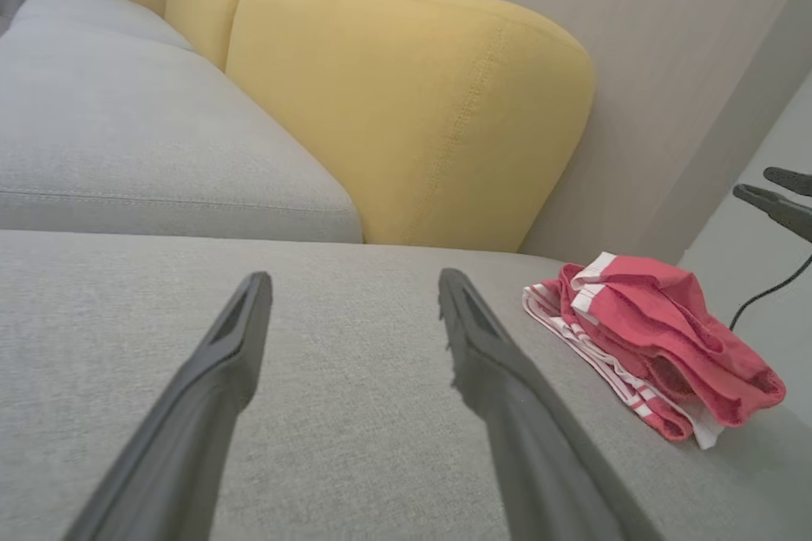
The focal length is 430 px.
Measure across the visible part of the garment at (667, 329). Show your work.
Physical size ≈ 10.9 cm
Opposite edges: (612, 389), (702, 292)
Size in the image = sqrt((702 - 612)^2 + (389 - 292)^2) = 132 px
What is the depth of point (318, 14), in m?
0.895
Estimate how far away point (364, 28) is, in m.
0.754
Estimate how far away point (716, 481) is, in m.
0.281
